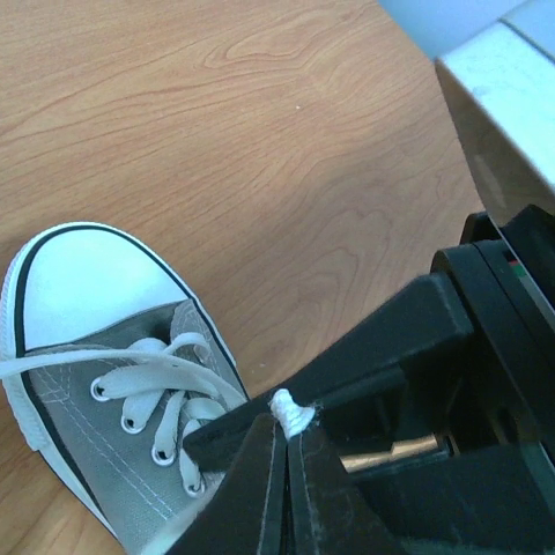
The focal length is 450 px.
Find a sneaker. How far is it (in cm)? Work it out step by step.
Position in the image: (116, 364)
Endpoints: (43, 454), (184, 283)
Span in pixels = sqrt((184 - 43)^2 + (454 - 283)^2) = 222 px
Physical span ≈ 9.0 cm
Depth = focal length * physical span / span in pixels = 450 * 9.0 / 222 = 18.2 cm
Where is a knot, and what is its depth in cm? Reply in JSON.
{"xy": [295, 416], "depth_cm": 8.7}
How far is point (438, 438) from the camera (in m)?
0.139
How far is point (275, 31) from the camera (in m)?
0.411
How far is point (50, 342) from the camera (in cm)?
16.9
